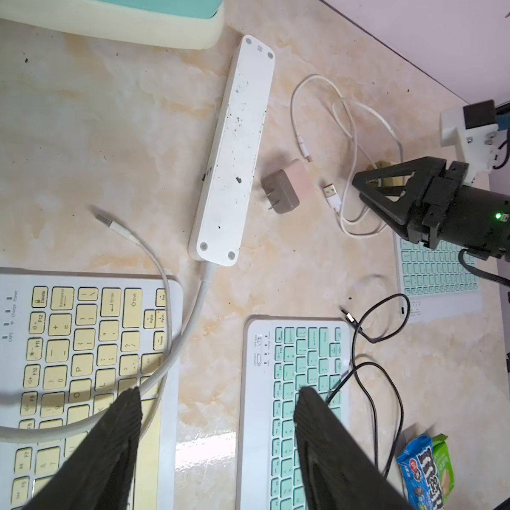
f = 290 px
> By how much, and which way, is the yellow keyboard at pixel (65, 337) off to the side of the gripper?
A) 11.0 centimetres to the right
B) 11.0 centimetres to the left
B
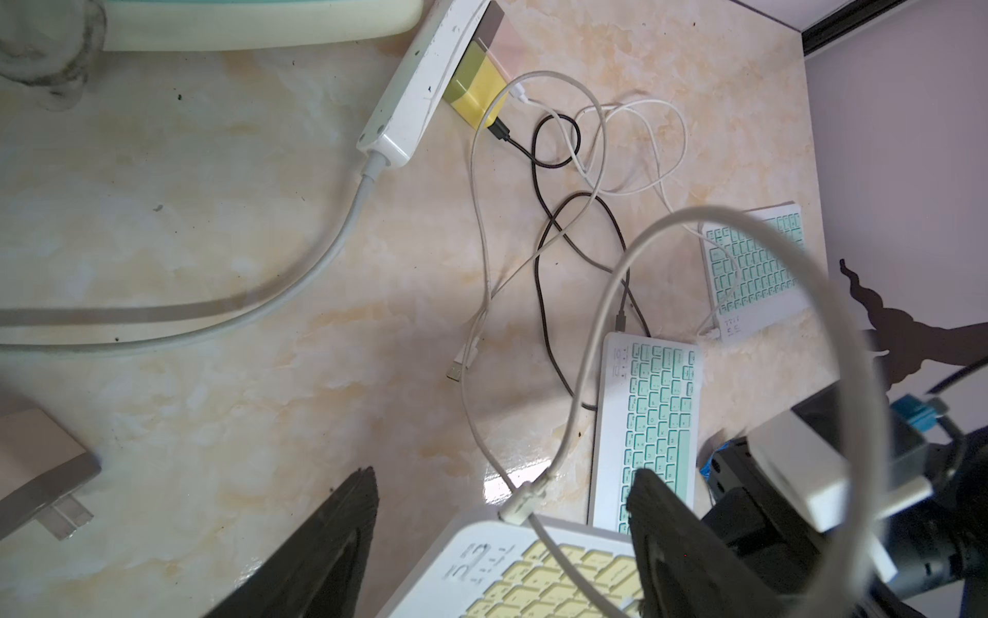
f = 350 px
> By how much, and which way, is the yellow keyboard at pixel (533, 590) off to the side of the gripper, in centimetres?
1.6 centimetres to the right
